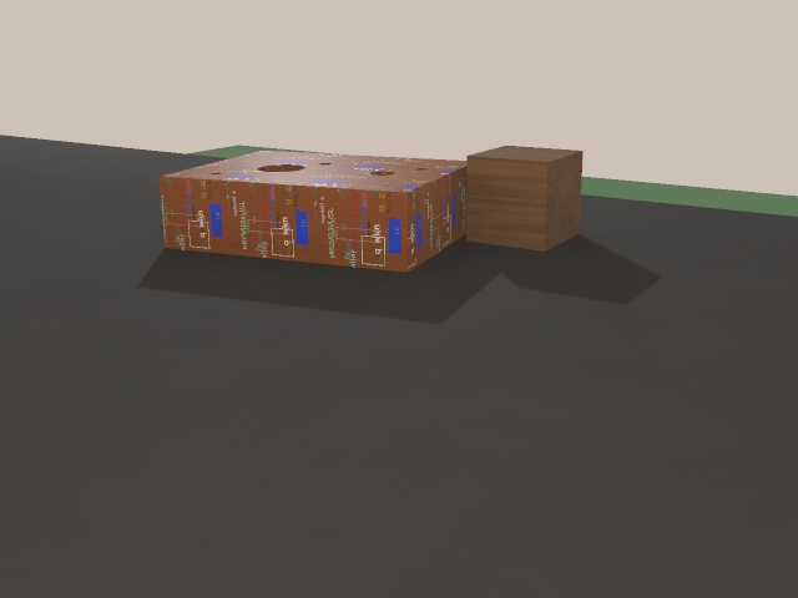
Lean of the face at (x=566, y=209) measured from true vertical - 0°
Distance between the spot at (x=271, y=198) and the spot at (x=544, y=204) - 0.15 meters
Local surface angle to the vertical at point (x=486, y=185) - 0°
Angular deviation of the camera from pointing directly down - 73°
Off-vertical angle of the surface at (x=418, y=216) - 0°
